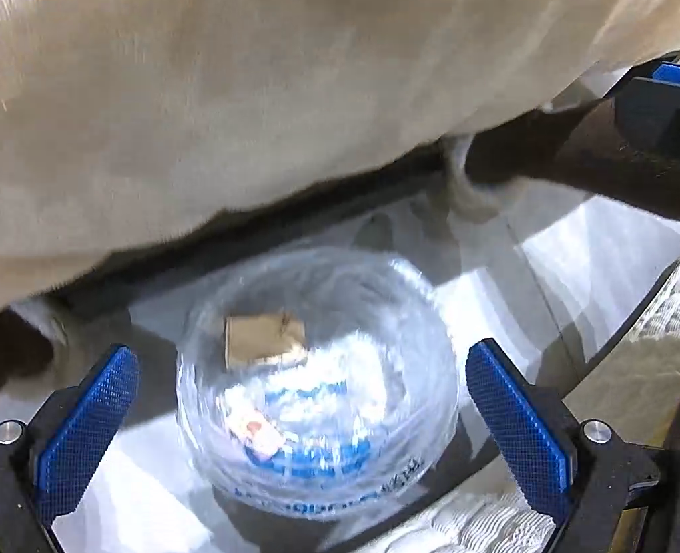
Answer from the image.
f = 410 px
The small pink wrapper — depth in centimetres? Answer in a sentence.
That's 36.3cm.
Find a crumpled brown paper scrap. Give the pixel, then the depth in centimetres.
<263, 339>, 38.1cm
